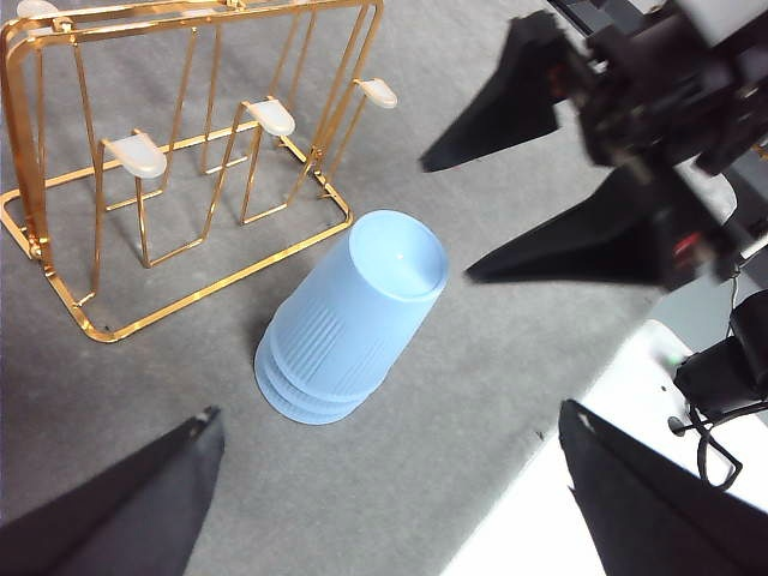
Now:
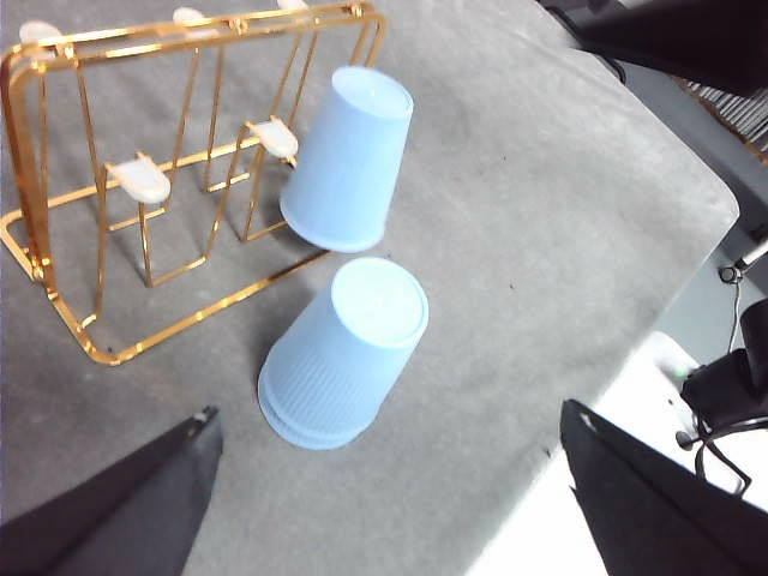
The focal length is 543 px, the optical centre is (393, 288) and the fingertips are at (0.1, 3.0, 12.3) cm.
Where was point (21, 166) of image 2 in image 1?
[18, 145]
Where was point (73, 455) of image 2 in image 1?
[70, 429]
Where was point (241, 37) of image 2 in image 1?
[239, 16]
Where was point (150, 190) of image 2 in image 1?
[148, 166]
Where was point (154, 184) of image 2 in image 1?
[151, 160]
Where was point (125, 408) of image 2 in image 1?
[122, 385]
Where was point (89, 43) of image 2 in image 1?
[86, 19]
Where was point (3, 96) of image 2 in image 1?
[1, 71]
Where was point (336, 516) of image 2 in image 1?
[330, 493]
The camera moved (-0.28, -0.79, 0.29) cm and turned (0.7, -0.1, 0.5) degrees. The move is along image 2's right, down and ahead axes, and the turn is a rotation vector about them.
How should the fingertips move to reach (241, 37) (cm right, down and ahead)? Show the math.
Match in image 1: (239, 16)
Lens distortion: small, but the parallax is too slight for a reliable depth
Estimated depth ≈ 29.1 cm
Right of the camera ≈ -8.0 cm
Down from the camera ≈ -13.3 cm
From the fingertips = (right, down, depth) - fingertips = (-8.0, -13.3, 29.1) - (0.1, 3.0, 12.3) = (-8.1, -16.3, 16.8) cm
Is that point where the fingertips would close? no
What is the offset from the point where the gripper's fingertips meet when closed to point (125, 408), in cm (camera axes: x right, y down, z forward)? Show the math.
Match in image 1: (122, 385)
Lens distortion: small
Corrected for the turn = (122, 385) rotated by (-0.7, 0.1, -0.5) degrees = (123, 394)
Parallax in y = 394 - 408 = -14 px
Pixels from centre = 394 - 288 = 106 px
Depth = (focal length * move down - pixels from centre * move ahead) / parallax = (543 * (-0.79) - 106 * 0.29) / (-14) = (-428.97 - 30.74) / (-14) = -459.71 / (-14) = 32.8 cm
Right of the camera ≈ -16.1 cm
Down from the camera ≈ 7.2 cm
From the fingertips = (right, down, depth) - fingertips = (-16.1, 7.2, 32.8) - (0.1, 3.0, 12.3) = (-16.2, 4.2, 20.5) cm
Is that point where the fingertips would close? no
